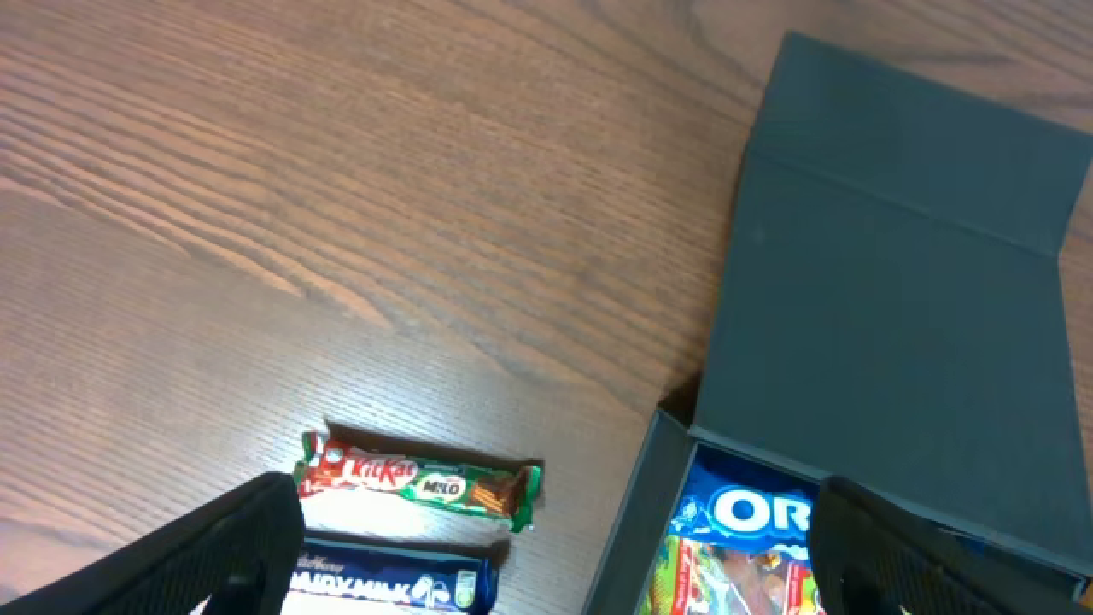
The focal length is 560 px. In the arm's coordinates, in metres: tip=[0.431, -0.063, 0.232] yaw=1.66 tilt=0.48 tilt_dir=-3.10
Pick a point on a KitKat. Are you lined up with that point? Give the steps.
KitKat: pixel (420, 480)
Where the gripper would land: (538, 373)
Gap right in the image: about -0.065 m
Gap up in the image: about -0.058 m
Image right, in the arm's axes = (cos(yaw), sin(yaw)) = (cos(1.66), sin(1.66)) = (-0.089, 0.996)
Image up, in the arm's axes = (-sin(yaw), cos(yaw)) = (-0.996, -0.089)
Move = gap right * image right + gap up * image up = -0.065 * (-0.089, 0.996) + (-0.058) * (-0.996, -0.089) = (0.064, -0.060) m
Goal = tip + move = (0.431, -0.063) + (0.064, -0.060) = (0.495, -0.123) m
Length of the move = sqrt(0.064^2 + (-0.060)^2) = 0.088 m
Lined up (within 0.02 m)? 0.088 >= 0.02, so no
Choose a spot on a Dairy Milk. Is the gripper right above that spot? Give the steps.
Dairy Milk: pixel (385, 583)
Where the gripper would land: (538, 373)
Gap right in the image: about -0.086 m
Gap up in the image: about -0.117 m
Image right, in the arm's axes = (cos(yaw), sin(yaw)) = (cos(1.66), sin(1.66)) = (-0.089, 0.996)
Image up, in the arm's axes = (-sin(yaw), cos(yaw)) = (-0.996, -0.089)
Move = gap right * image right + gap up * image up = -0.086 * (-0.089, 0.996) + (-0.117) * (-0.996, -0.089) = (0.124, -0.075) m
Goal = tip + move = (0.431, -0.063) + (0.124, -0.075) = (0.555, -0.138) m
Length of the move = sqrt(0.124^2 + (-0.075)^2) = 0.145 m
Lined up (within 0.02 m)? 0.145 >= 0.02, so no
